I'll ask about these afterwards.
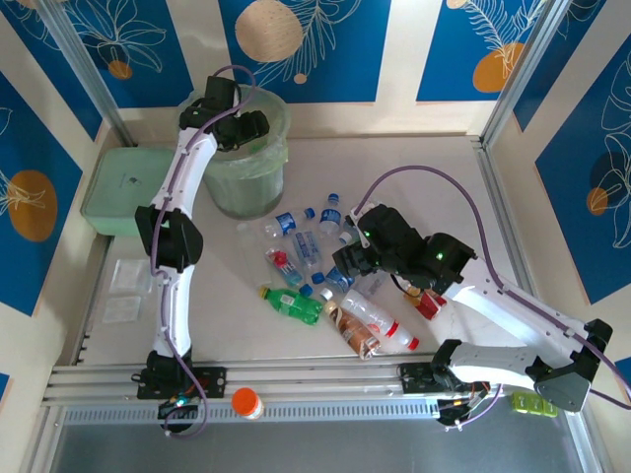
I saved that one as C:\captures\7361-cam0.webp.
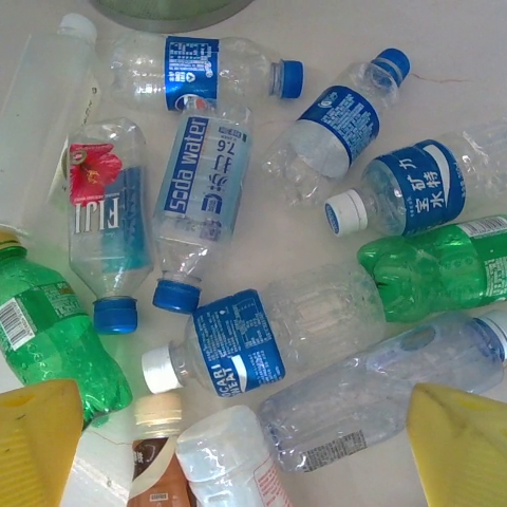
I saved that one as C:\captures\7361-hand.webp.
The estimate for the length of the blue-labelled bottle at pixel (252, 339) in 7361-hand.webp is 16.0 cm.
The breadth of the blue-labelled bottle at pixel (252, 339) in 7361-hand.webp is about 6.1 cm.
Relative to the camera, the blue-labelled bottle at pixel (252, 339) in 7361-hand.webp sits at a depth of 25.7 cm.
